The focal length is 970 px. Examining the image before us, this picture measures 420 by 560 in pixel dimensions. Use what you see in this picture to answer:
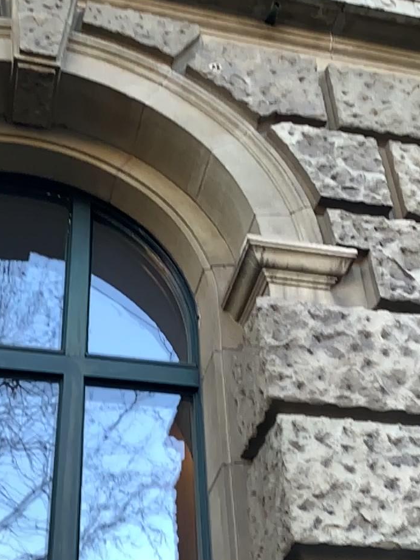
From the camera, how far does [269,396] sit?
319 cm

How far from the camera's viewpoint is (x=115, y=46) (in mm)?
4345

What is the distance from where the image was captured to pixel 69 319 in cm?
396

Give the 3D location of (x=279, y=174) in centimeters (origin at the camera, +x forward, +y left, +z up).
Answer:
(403, -29, 44)

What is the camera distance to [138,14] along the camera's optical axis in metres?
4.53

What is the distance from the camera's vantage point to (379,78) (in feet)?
15.1

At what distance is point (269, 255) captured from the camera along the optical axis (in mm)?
3617

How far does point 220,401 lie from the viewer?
368 centimetres

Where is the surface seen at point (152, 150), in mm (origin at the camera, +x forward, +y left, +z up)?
(4246, 253, 562)

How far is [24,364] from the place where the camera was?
12.4ft

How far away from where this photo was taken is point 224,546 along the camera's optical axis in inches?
131

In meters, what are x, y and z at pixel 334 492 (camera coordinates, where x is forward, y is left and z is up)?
(2.98, -0.38, -0.66)
